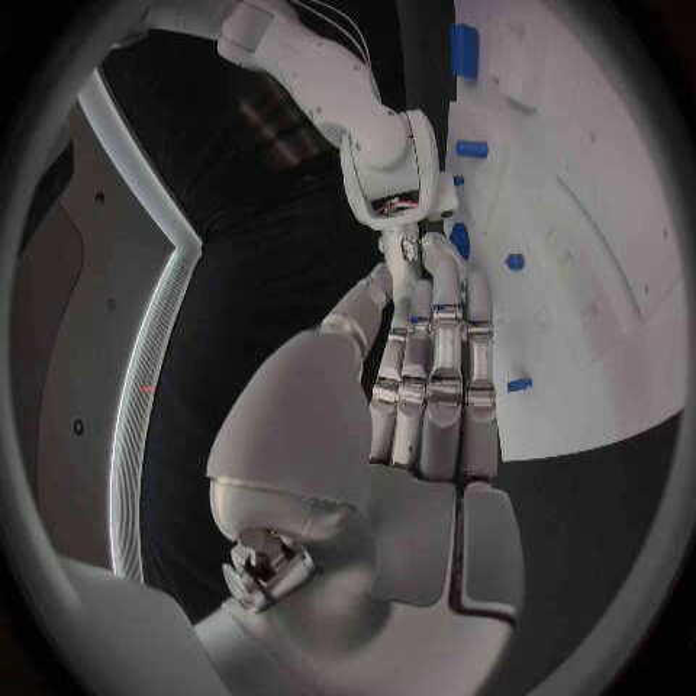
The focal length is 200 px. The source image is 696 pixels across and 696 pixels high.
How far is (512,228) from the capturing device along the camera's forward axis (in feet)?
0.496

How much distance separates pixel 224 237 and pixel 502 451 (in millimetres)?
1785

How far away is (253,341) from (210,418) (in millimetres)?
352

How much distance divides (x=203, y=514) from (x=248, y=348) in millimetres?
650

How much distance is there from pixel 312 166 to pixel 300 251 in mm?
494

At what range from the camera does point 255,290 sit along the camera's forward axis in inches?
37.42

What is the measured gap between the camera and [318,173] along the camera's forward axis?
1.051 metres

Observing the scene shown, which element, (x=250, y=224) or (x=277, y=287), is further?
(x=250, y=224)

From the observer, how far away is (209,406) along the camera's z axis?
2.501ft

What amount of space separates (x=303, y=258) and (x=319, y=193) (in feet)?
1.627

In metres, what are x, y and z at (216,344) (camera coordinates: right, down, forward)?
(-0.703, -0.009, 0.885)

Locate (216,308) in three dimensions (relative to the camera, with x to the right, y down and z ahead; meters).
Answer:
(-0.787, -0.179, 0.983)

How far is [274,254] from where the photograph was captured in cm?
101.9

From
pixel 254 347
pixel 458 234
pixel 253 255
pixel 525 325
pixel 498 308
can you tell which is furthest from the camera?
pixel 253 255

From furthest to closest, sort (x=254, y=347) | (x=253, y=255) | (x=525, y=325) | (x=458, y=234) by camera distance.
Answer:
(x=253, y=255) > (x=254, y=347) > (x=458, y=234) > (x=525, y=325)

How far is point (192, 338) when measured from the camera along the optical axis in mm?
946

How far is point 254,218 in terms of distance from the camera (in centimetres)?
123.1

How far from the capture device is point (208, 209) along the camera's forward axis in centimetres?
114.0

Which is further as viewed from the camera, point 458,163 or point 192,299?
point 192,299

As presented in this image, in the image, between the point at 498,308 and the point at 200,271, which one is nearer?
the point at 498,308

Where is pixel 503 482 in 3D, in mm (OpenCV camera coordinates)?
(208, 150, 199)

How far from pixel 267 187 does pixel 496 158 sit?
1.378 m

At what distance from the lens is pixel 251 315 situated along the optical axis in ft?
2.946
